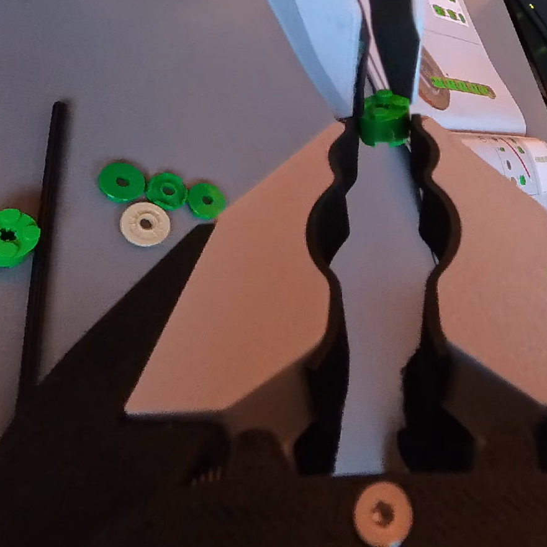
depth offset the spot at pixel column 66, row 280 relative to the spot at pixel column 541, row 446: 12.9 centimetres
depth offset the spot at pixel column 363, row 126 relative to the spot at pixel column 205, row 335: 5.2 centimetres
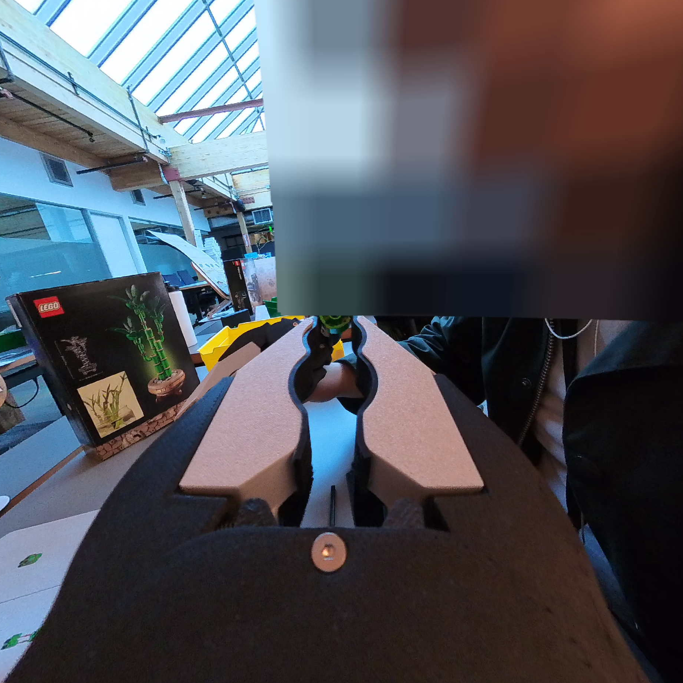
depth offset the spot at pixel column 70, row 335 relative to the spot at pixel column 627, row 592: 23.8 centimetres
depth offset the spot at pixel column 188, row 327 relative to the spot at pixel column 348, row 392: 58.8 centimetres
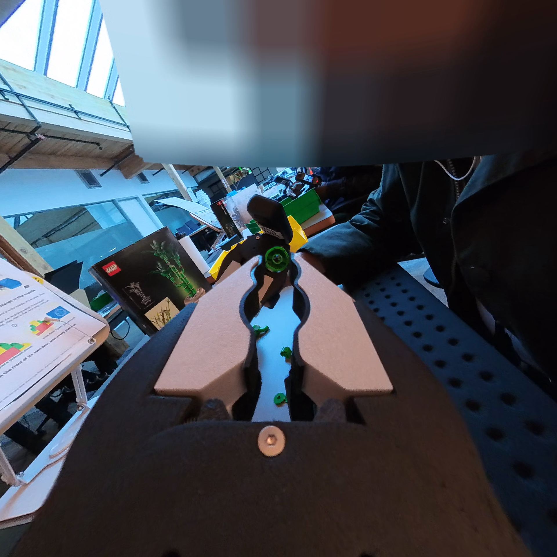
depth offset the spot at pixel column 8, row 83 relative to the spot at pixel column 128, row 404: 304.0 centimetres
depth offset the spot at pixel column 23, row 215 relative to the spot at pixel column 490, row 248: 369.2 centimetres
